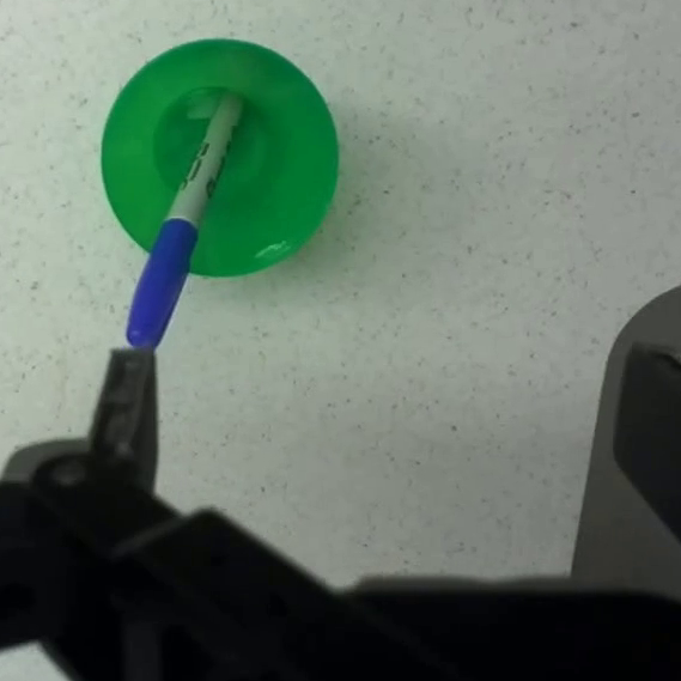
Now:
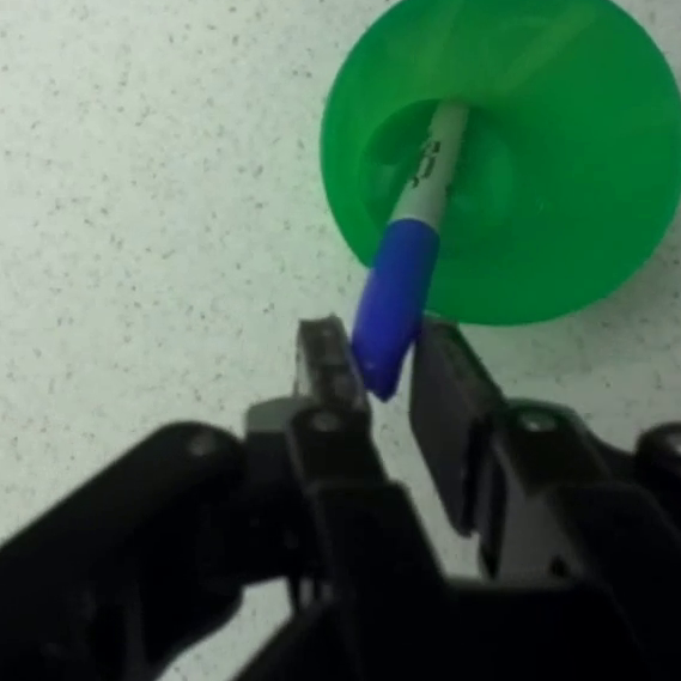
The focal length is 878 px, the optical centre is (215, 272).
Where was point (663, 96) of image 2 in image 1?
[327, 158]
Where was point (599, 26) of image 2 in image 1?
[305, 100]
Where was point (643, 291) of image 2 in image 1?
[326, 261]
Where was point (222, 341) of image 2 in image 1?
[26, 218]
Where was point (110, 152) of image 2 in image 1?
out of view
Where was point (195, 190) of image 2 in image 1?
[33, 102]
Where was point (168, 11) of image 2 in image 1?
out of view
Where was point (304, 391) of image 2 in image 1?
on the gripper
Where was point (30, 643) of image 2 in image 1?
on the gripper
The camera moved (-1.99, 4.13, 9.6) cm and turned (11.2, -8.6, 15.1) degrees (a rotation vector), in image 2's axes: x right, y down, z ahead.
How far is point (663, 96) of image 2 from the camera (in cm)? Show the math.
In image 1: (327, 158)
Lens distortion: small
Corrected for the turn = (327, 158) rotated by (-11.2, 8.6, -15.1) degrees = (450, 285)
Parallax in x = 450 - 663 = -213 px
Pixels from centre = 450 - 215 = 235 px
Depth = (focal length * move right - pixels from centre * move ahead) / parallax = (878 * (-1.99) - 235 * 9.6) / (-213) = (-1747.22 - 2256) / (-213) = -4003.22 / (-213) = 18.8 cm
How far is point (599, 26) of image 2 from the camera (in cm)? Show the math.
In image 1: (305, 100)
Lens distortion: small
Corrected for the turn = (305, 100) rotated by (-11.2, 8.6, -15.1) degrees = (411, 235)
Parallax in y = 235 - 26 = 209 px
Pixels from centre = 235 - 272 = -37 px
Depth = (focal length * move down - pixels from centre * move ahead) / parallax = (878 * 4.13 - (-37) * 9.6) / 209 = (3626.14 - (-355.2)) / 209 = 3981.34 / 209 = 19.0 cm
